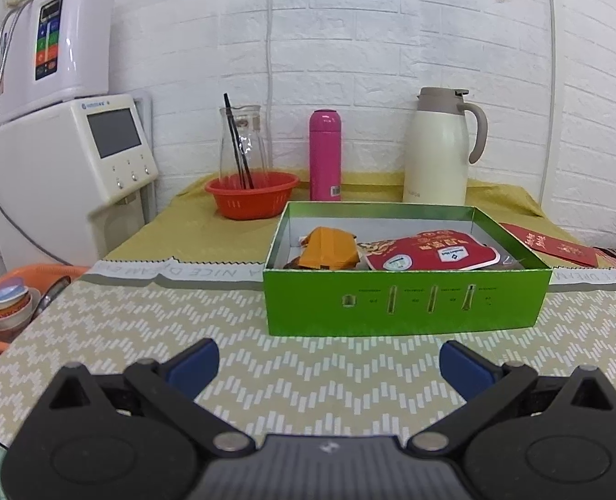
1. Distance to point (82, 226) exceeds distance to point (271, 323) by how much?
26.9 cm
2. what depth is point (415, 23) at
59.0 cm
3. which is nearer, point (599, 193) or point (558, 242)
point (558, 242)
4. In this photo, does point (245, 94) lie less than 100 cm from the point the shot was taken from? Reply YES or NO.
YES
5. Depth estimate for point (112, 218), please.
65.2 cm
